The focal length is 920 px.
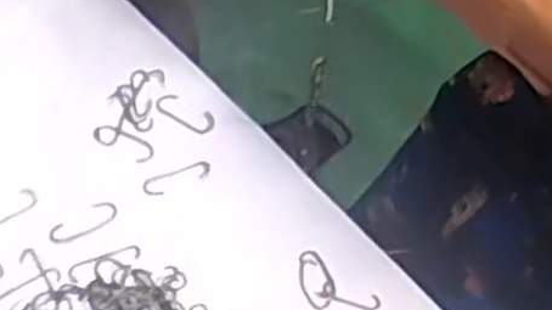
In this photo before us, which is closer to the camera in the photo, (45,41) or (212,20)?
(45,41)

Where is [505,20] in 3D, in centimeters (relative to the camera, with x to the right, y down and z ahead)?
(10.0, -5.9, 39.3)

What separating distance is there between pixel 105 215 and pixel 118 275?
4.3 centimetres

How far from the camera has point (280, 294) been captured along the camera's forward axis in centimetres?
53.1

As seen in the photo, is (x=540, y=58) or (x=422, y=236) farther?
(x=422, y=236)

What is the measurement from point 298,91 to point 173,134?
1.01m

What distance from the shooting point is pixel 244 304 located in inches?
20.77

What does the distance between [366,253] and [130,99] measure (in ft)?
0.63

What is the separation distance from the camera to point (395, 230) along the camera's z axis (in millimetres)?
858

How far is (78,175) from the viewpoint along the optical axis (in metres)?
0.58

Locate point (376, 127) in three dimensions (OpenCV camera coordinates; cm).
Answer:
(15.7, -4.4, 142.8)

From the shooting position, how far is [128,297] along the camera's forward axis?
0.53 m

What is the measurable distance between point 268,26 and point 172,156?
3.409 feet

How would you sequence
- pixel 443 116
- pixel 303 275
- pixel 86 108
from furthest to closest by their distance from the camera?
pixel 443 116
pixel 86 108
pixel 303 275

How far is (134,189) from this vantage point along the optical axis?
574 mm

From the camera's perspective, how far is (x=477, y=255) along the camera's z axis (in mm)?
711

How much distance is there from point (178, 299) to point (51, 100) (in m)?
0.17

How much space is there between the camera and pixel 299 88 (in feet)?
5.25

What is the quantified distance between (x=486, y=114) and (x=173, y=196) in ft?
0.98

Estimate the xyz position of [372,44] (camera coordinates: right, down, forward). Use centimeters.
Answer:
(14.6, -16.7, 137.9)

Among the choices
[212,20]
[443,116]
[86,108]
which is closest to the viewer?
[86,108]

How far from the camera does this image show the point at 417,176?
841 mm

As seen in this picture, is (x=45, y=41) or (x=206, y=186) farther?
(x=45, y=41)
